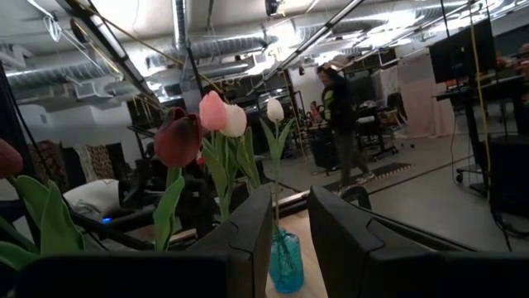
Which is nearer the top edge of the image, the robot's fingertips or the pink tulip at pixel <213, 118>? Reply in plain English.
The pink tulip at pixel <213, 118> is closer to the top edge than the robot's fingertips.
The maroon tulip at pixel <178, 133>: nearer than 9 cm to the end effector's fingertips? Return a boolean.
false
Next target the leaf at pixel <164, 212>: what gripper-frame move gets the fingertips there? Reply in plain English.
To bring the fingertips to the leaf at pixel <164, 212>, the gripper must move 9.6 cm to the left, 7.1 cm down and 9.4 cm forward.
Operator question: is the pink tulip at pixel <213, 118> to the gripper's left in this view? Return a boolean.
true
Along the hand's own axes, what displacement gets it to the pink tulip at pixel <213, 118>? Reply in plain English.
Measured from the fingertips in the tool frame, the pink tulip at pixel <213, 118> lies 8.1 cm to the left, 3.0 cm down and 24.8 cm forward.
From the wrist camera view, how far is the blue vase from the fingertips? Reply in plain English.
The gap from the gripper tips to the blue vase is around 36.3 cm.
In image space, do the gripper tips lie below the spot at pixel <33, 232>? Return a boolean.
False.
